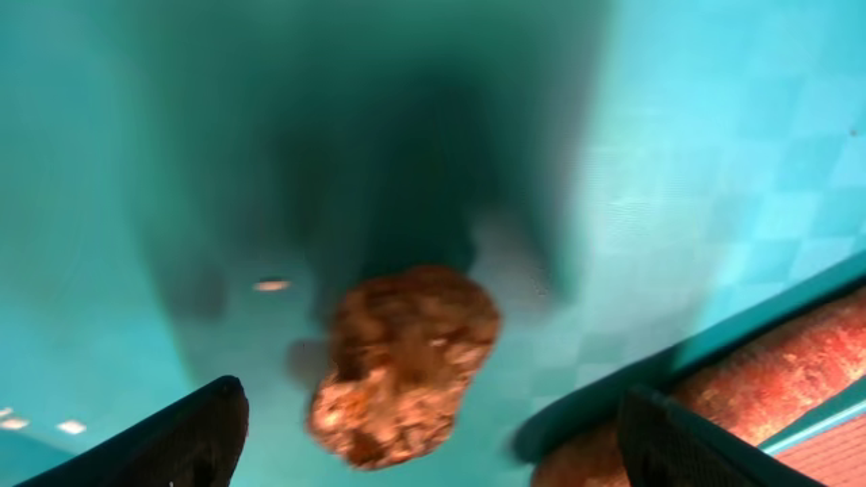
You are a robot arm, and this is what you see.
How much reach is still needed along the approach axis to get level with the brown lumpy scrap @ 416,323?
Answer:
6 mm
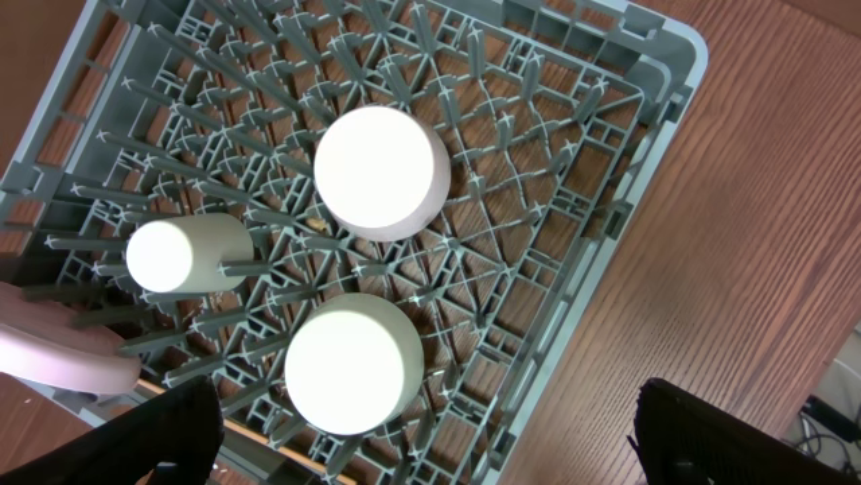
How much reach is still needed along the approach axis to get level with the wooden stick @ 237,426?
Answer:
234 mm
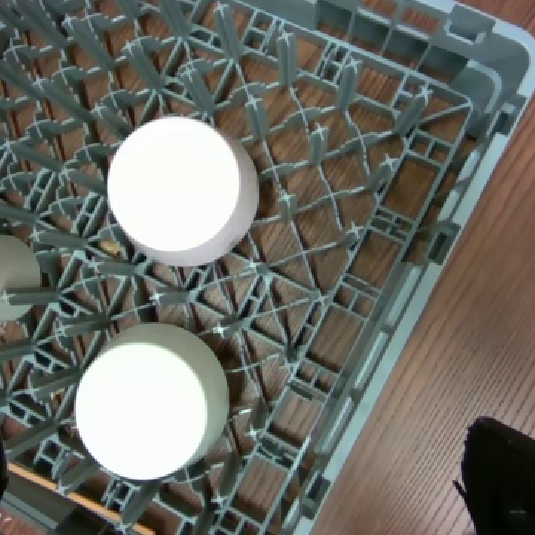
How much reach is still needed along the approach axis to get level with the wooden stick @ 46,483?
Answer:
227 mm
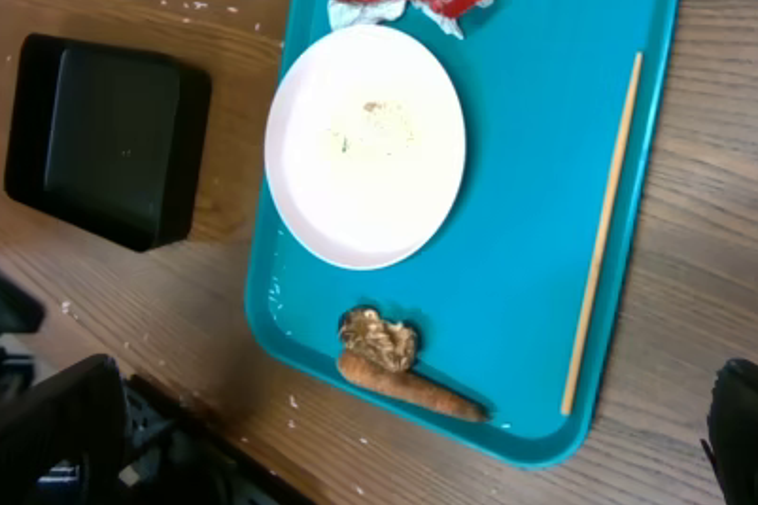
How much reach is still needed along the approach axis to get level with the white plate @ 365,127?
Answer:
367 mm
